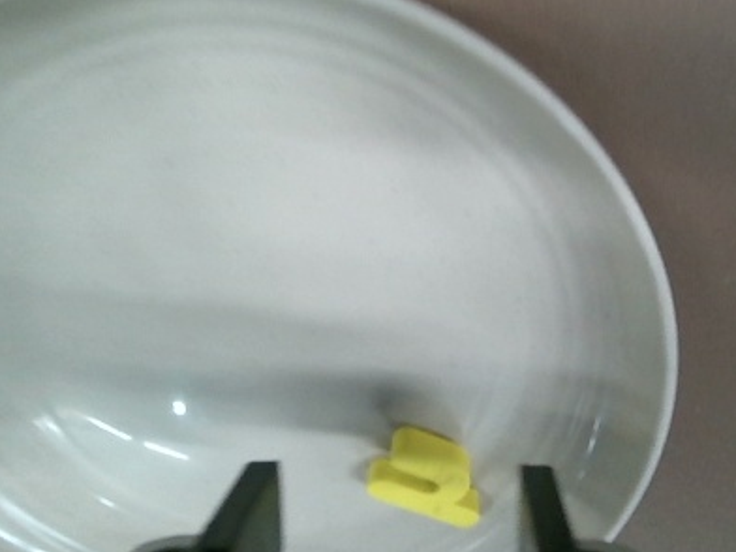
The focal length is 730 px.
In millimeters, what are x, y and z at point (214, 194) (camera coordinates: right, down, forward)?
(-34, -19, 168)

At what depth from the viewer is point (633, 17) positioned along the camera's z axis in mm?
145

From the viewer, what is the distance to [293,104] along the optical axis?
15.5cm

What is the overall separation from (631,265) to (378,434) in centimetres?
8.4

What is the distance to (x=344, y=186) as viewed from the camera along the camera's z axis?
164 mm

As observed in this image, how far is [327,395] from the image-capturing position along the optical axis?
0.634ft

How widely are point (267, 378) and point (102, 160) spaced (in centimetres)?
6.7

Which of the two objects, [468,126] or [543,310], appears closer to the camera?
[468,126]

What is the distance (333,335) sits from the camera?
184 millimetres

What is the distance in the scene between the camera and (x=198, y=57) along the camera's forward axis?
150 mm

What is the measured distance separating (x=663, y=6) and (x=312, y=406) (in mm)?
129

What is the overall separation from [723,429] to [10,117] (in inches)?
7.60

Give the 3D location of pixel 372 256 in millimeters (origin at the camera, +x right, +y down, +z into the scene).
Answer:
(1, -5, 172)

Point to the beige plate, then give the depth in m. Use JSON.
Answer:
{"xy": [74, 162], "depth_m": 0.165}

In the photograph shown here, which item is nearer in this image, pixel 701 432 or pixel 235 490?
pixel 235 490

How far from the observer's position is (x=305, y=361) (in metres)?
0.188

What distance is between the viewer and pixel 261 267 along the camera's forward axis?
0.176 m

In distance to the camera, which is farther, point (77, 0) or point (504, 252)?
point (504, 252)
